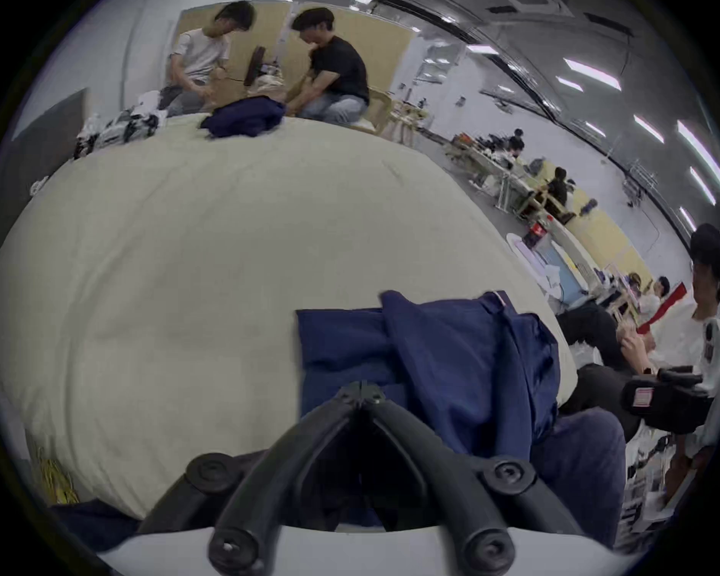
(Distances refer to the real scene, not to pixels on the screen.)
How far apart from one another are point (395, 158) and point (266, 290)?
68.3cm

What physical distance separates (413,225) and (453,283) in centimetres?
13.6

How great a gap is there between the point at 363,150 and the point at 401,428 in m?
0.725

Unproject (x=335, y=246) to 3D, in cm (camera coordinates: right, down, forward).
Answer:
(-3.2, -5.3, 27.4)

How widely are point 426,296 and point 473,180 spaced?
3990 millimetres

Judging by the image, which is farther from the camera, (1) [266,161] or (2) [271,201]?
(1) [266,161]

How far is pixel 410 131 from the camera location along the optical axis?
265.7 centimetres

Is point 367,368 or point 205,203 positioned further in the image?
point 205,203

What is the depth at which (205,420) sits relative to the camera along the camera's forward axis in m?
0.115

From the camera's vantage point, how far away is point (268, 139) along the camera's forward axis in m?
0.469

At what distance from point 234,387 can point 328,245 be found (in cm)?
19.5

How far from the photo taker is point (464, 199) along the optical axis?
63.8cm

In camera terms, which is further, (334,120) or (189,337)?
(334,120)

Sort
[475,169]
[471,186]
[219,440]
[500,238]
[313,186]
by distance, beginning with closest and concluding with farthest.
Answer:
[219,440] → [313,186] → [500,238] → [471,186] → [475,169]

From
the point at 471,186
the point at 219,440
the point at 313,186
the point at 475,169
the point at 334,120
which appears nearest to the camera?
the point at 219,440

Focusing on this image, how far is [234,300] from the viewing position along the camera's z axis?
0.602ft

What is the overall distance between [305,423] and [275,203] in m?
0.303

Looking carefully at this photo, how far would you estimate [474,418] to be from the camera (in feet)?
0.531

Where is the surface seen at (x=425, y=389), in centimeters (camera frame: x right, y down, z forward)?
(5.5, 8.6, 16.6)

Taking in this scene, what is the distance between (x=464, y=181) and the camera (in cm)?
292.5

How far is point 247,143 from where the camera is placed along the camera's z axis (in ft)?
1.374

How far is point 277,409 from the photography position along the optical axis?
14.1 cm

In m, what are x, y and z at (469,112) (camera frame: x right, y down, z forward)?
(3.732, -6.033, 5.171)
